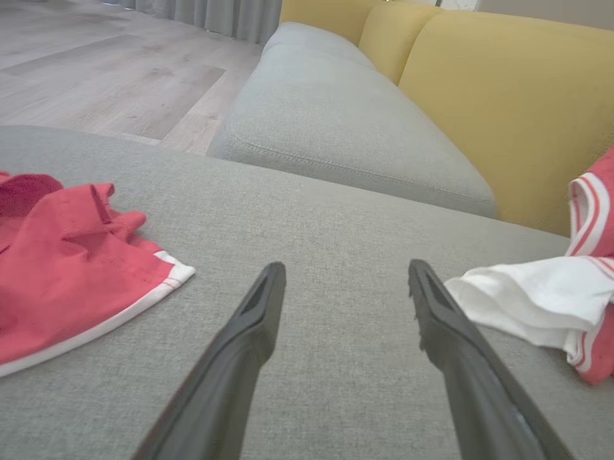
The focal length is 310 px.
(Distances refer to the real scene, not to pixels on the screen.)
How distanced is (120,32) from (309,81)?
2.154 meters

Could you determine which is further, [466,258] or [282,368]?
[466,258]

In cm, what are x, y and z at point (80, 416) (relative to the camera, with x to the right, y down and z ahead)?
(-9.5, 7.8, 13.4)

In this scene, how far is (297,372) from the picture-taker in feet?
0.538

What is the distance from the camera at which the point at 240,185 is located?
1.047 ft

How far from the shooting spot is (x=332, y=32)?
93.73 inches

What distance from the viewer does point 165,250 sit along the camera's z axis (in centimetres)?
21.8

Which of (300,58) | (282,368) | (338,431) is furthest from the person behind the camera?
(300,58)

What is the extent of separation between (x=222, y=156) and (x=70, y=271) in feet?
1.248

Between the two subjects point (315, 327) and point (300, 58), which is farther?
point (300, 58)

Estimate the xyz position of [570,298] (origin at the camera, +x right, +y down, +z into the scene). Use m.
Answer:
(0.182, 0.048, 0.192)

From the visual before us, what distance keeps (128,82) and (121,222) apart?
5.323ft

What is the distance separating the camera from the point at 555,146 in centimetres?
52.7

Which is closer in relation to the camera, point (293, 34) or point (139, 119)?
point (139, 119)

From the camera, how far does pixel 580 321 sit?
0.583 feet

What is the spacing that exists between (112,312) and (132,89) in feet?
5.290

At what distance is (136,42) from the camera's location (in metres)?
2.128

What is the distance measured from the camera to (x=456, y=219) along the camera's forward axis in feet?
1.201

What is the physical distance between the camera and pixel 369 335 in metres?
0.191

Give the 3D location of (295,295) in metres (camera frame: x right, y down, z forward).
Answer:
(-0.007, 0.043, 0.206)

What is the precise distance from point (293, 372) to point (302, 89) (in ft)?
2.196

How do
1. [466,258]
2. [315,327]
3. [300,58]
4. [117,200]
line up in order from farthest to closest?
[300,58] → [466,258] → [117,200] → [315,327]

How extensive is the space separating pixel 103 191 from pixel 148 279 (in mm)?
76
